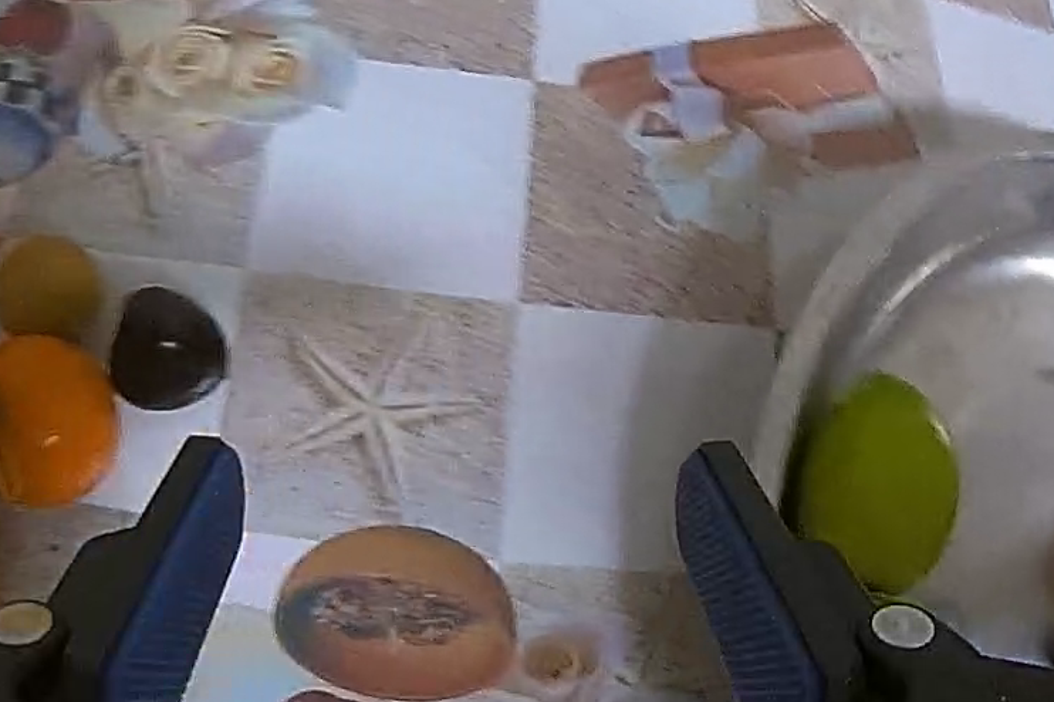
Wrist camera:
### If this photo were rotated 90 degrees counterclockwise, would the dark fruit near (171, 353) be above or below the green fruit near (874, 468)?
below

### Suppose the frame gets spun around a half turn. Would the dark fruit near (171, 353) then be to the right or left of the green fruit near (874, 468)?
right

